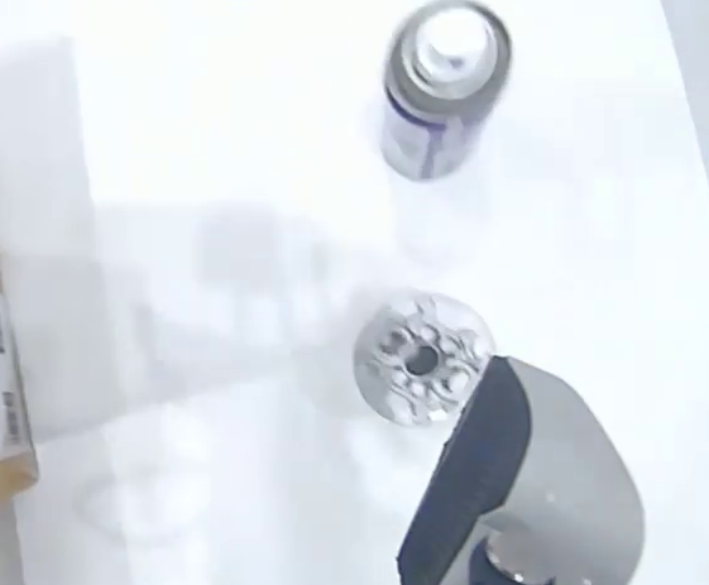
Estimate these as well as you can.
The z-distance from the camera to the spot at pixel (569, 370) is 333mm.
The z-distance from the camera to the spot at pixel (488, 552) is 79mm.
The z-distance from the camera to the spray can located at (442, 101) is 245mm.
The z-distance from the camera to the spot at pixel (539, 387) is 98mm.
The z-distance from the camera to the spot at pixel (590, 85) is 335mm.
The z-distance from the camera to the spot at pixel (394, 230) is 337mm.
